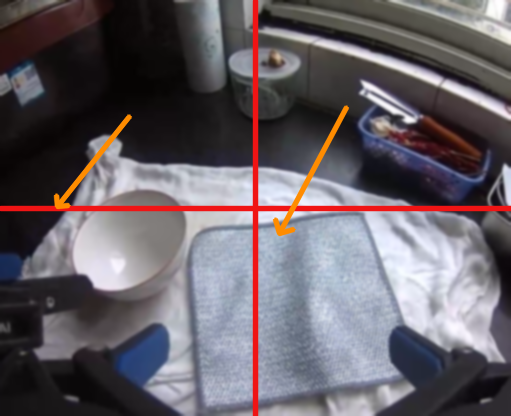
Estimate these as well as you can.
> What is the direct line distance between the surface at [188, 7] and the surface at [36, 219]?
15.0 inches
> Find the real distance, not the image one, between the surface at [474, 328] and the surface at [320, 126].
13.5 inches
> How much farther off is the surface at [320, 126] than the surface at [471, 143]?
4.3 inches
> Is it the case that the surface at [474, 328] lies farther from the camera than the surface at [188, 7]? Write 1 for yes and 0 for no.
0
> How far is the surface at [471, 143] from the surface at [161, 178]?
16.1 inches
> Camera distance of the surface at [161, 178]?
17.1 inches
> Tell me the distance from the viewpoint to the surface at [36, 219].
16.0 inches
